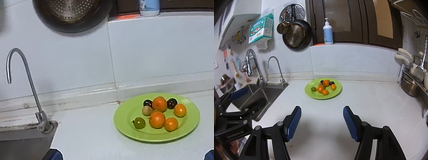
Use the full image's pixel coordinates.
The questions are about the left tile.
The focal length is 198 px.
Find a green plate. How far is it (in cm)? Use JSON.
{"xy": [187, 129], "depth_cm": 43.5}
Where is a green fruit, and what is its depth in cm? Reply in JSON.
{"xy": [138, 123], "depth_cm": 46.5}
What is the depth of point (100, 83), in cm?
58.9
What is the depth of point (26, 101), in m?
0.578
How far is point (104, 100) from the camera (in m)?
0.602
